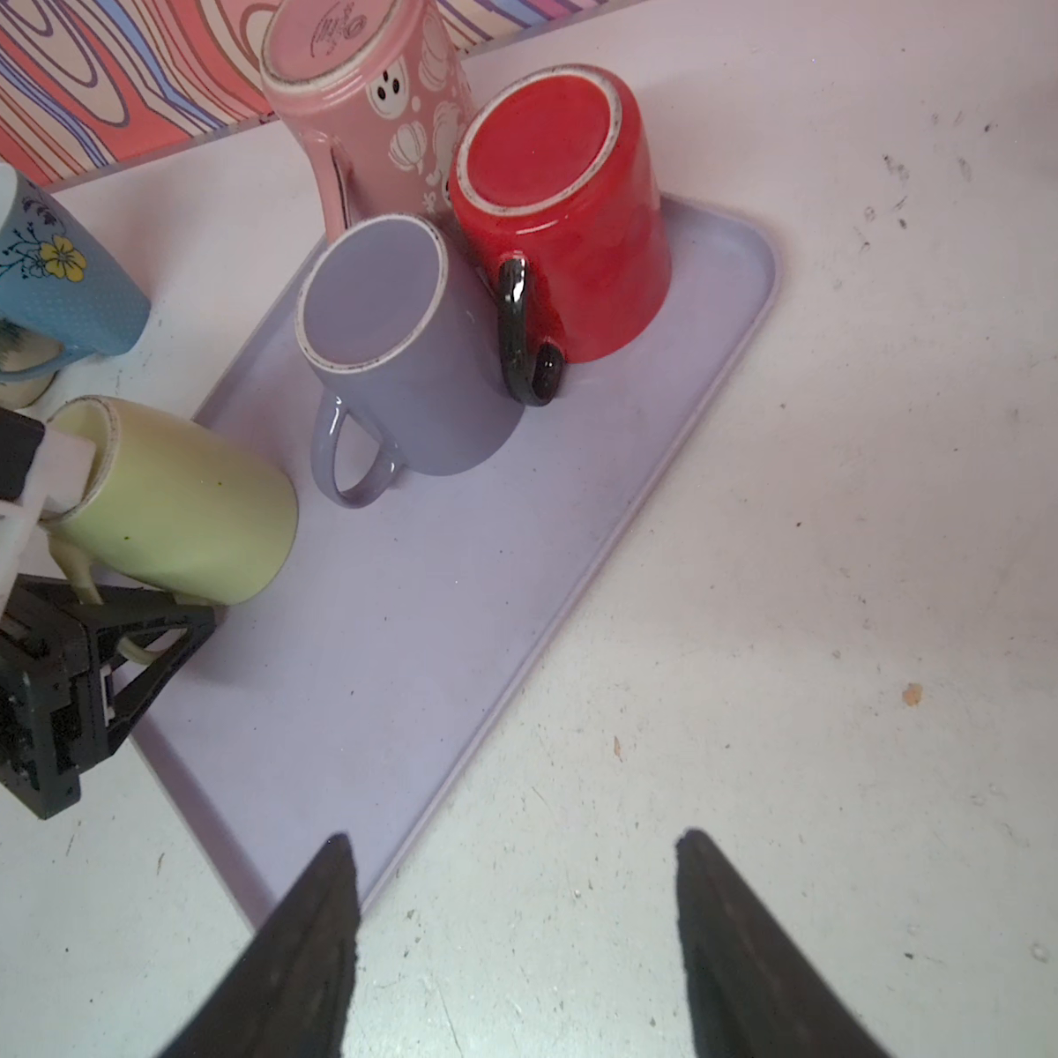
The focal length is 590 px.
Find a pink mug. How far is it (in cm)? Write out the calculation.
Position in the image: (365, 85)
Edge pixels: (286, 123), (470, 96)
Size in the image = sqrt((470 - 286)**2 + (123 - 96)**2) = 186 px
Real size ~ 8.5 cm
Distance = focal length * real size / size in the image = 590 * 8.5 / 186 = 27.0 cm
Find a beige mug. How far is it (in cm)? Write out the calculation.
Position in the image: (182, 516)
Edge pixels: (82, 499), (296, 510)
Size in the image = sqrt((296 - 82)**2 + (510 - 499)**2) = 214 px
Real size ~ 10.1 cm
Distance = focal length * real size / size in the image = 590 * 10.1 / 214 = 27.8 cm
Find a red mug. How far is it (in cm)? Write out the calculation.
Position in the image: (553, 182)
Edge pixels: (476, 257), (660, 201)
Size in the image = sqrt((660 - 476)**2 + (257 - 201)**2) = 192 px
Real size ~ 8.0 cm
Distance = focal length * real size / size in the image = 590 * 8.0 / 192 = 24.6 cm
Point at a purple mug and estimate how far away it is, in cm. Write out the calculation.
Position in the image: (394, 302)
Edge pixels: (317, 375), (495, 328)
Size in the image = sqrt((495 - 317)**2 + (375 - 328)**2) = 184 px
Real size ~ 7.7 cm
Distance = focal length * real size / size in the image = 590 * 7.7 / 184 = 24.7 cm
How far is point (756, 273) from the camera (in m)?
0.28
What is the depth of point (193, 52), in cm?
46.6
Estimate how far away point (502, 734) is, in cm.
26.3
